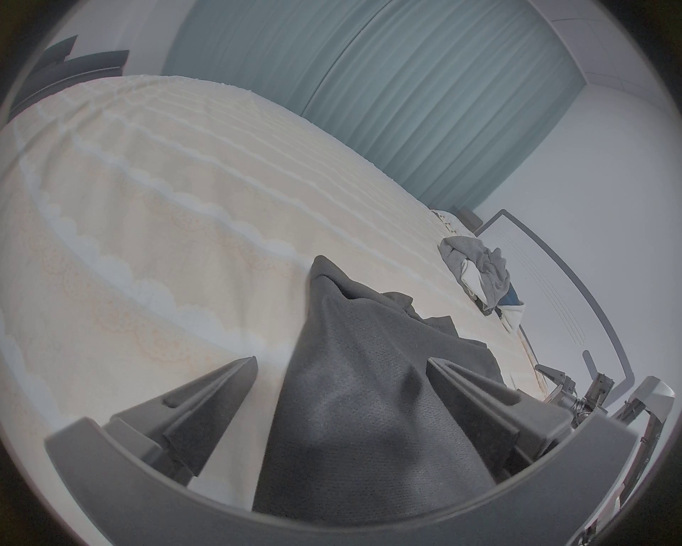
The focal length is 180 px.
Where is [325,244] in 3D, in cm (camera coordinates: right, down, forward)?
(-1.4, -2.8, 17.9)

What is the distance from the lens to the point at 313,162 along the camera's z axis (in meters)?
0.339

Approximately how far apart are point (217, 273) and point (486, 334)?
1.586 ft

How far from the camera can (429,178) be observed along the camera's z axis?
138.8 cm

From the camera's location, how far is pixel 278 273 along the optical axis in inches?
4.90

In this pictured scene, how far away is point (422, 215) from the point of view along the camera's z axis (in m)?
0.781

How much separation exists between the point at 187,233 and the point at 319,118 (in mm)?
1556

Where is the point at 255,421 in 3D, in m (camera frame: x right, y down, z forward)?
(-0.038, 0.066, 0.064)

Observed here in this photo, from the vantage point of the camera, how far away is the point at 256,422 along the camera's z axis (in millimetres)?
64

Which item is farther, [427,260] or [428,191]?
[428,191]

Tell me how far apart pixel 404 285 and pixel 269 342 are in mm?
179

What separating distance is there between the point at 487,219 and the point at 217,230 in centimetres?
186.5

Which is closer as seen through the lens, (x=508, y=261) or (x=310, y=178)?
(x=310, y=178)

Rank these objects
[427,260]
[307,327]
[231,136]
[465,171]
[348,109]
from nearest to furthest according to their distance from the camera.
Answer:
[307,327], [231,136], [427,260], [348,109], [465,171]

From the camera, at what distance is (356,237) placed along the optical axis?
227mm

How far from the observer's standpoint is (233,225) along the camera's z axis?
0.410 ft

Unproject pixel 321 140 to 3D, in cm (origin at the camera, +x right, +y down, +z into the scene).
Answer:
(-6.9, -51.3, 62.0)

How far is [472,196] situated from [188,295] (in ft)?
6.697

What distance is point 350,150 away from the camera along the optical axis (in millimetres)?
867

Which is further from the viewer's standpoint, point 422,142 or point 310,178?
point 422,142

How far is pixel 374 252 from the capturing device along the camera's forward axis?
23.1 centimetres

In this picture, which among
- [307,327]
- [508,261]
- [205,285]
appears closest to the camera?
[205,285]

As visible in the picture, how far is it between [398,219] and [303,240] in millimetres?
330
